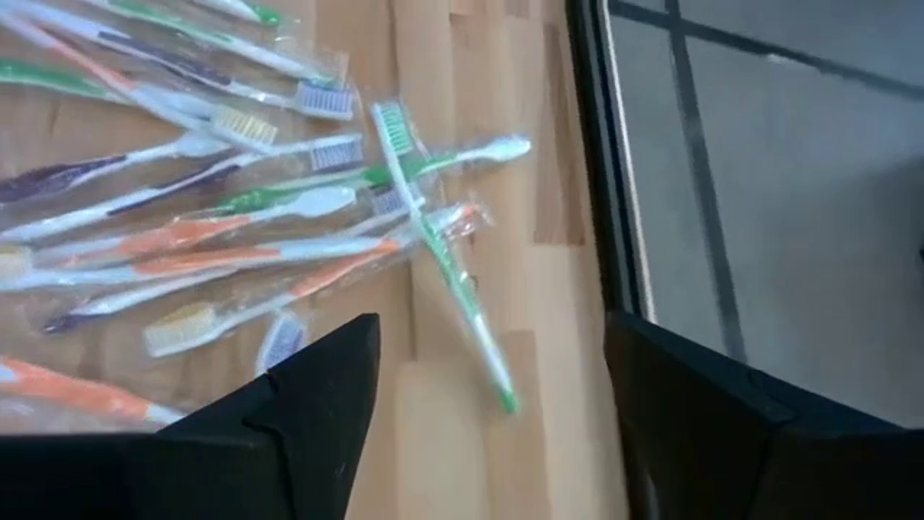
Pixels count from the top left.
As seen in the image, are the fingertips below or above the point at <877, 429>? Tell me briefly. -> In the image, the fingertips are above the point at <877, 429>.
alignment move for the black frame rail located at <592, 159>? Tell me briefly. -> Translate 0.082 m to the right and 0.005 m up.
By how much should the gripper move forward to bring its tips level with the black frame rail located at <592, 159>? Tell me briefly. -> That'd be 0.236 m.
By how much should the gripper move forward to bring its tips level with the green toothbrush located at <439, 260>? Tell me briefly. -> Around 0.150 m to go.
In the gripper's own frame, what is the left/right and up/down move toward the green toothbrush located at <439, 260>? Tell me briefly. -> Shift 0.022 m to the left and 0.038 m down.
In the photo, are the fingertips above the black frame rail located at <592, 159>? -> No.
